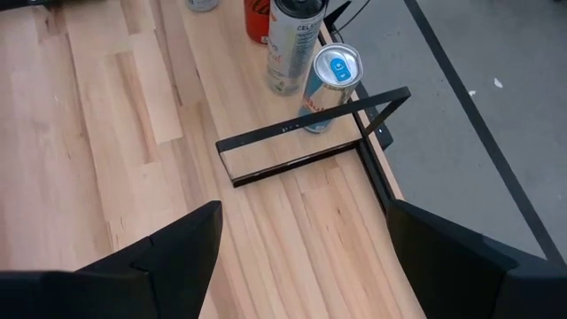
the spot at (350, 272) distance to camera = 41.0 cm
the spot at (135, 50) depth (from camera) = 47.7 cm
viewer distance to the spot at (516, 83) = 154.5 cm
